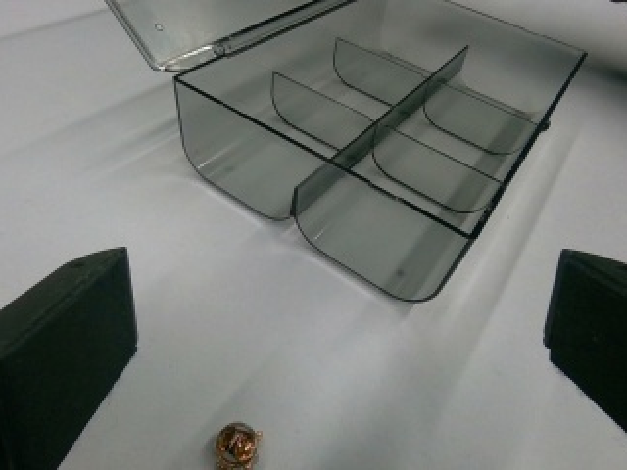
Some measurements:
range the small copper-coloured bead at (238, 443) to the box at (377, 155) (centimeters)	13.4
the box at (377, 155) depth (centimeters)	19.8
distance camera to the spot at (367, 235) (centimeters)	14.8
estimated depth of the small copper-coloured bead at (238, 443) (centimeters)	11.8
dist the spot at (602, 431) to the spot at (318, 298) (centimeters)	10.4
the spot at (469, 441) distance from the spot at (285, 312) (centimeters)	7.2
the spot at (294, 226) camera depth (centimeters)	18.1
